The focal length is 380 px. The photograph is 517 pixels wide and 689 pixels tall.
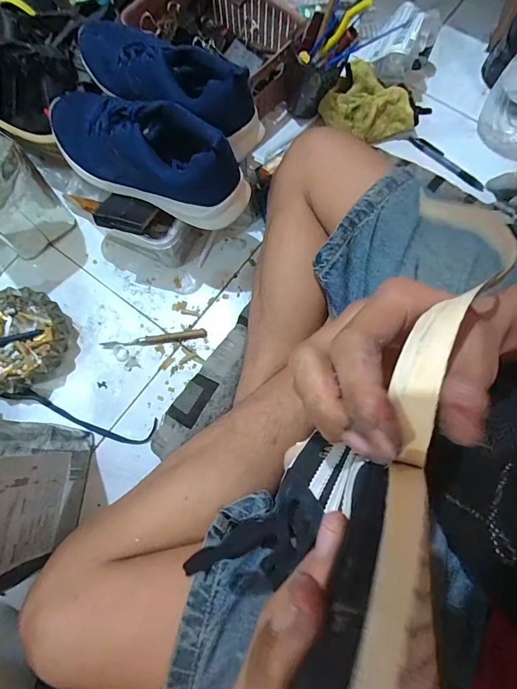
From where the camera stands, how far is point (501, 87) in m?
0.586

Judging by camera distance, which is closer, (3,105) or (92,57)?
(92,57)

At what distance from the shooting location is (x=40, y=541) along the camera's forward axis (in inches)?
16.83

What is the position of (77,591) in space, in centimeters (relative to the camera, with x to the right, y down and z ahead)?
(-14.8, 20.1, 31.0)

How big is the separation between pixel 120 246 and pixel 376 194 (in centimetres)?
38.9

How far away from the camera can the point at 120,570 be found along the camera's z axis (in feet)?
1.077

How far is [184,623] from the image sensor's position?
0.301m

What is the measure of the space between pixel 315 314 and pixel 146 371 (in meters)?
0.261

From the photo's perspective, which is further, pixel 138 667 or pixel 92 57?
pixel 92 57

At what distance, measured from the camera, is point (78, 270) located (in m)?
0.593

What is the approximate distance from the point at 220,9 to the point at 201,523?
80.6 cm

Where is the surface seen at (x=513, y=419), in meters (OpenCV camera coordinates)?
(0.187, 0.055, 0.279)

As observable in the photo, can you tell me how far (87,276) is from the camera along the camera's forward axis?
1.939 ft

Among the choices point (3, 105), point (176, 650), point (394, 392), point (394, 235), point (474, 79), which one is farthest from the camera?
point (474, 79)

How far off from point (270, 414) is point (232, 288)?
23.9cm

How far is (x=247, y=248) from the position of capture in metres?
0.599

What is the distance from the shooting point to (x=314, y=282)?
0.445 metres

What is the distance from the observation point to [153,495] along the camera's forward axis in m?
0.364

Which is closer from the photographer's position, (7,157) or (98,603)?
(98,603)

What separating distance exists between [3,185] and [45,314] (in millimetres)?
173

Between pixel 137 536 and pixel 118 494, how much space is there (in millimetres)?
186

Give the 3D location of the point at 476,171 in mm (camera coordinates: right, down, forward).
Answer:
(350, -277, 610)

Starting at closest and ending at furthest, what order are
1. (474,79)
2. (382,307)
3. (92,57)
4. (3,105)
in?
1. (382,307)
2. (92,57)
3. (3,105)
4. (474,79)
